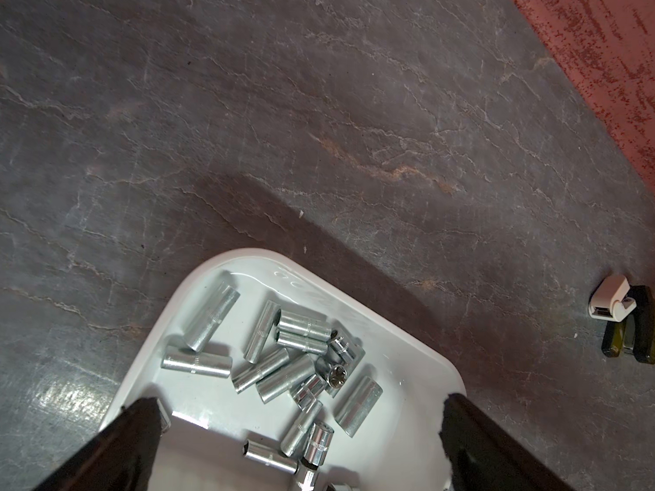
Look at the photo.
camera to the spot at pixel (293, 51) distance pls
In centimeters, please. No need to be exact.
Roughly 25 centimeters from the viewpoint.

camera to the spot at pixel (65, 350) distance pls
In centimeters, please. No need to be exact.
Roughly 18 centimeters from the viewpoint.

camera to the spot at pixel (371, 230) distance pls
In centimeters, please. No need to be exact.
Roughly 29 centimeters from the viewpoint.

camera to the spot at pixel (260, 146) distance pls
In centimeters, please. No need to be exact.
Roughly 24 centimeters from the viewpoint.

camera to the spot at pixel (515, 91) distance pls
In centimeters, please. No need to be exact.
Roughly 39 centimeters from the viewpoint.

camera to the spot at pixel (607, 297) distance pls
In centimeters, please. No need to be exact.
Roughly 44 centimeters from the viewpoint.

